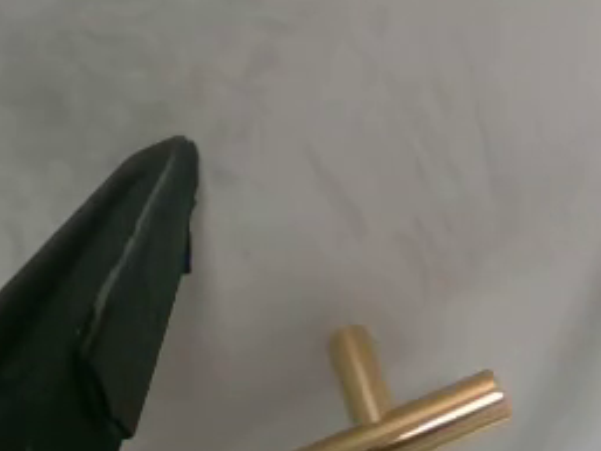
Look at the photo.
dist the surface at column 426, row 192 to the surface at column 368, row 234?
About 18 mm apart.
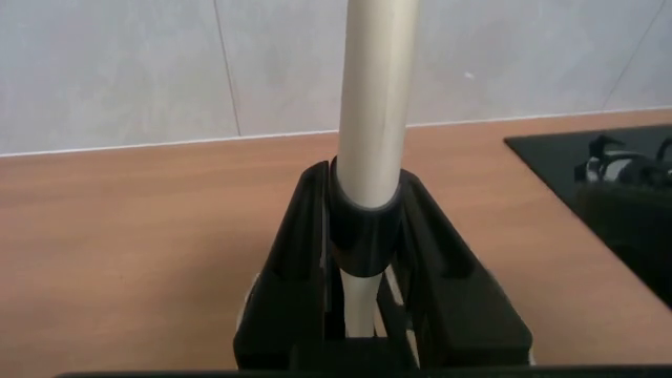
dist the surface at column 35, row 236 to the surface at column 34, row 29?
About 327 mm apart.
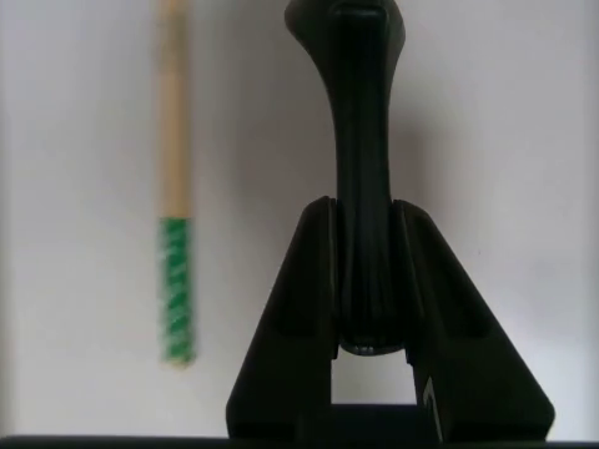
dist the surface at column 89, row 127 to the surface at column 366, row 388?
About 191 mm apart.
